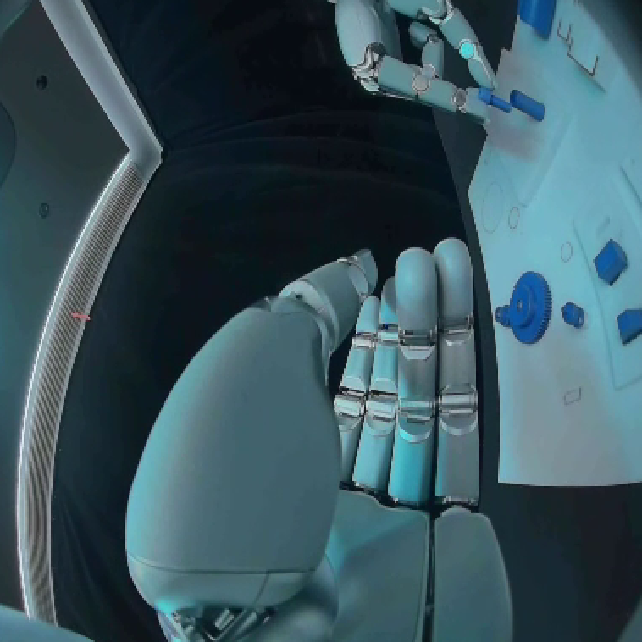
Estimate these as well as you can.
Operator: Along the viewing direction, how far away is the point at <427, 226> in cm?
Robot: roughly 66.5cm
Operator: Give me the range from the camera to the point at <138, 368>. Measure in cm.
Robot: roughly 71.4cm
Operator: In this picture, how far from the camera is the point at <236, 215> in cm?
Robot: roughly 82.5cm
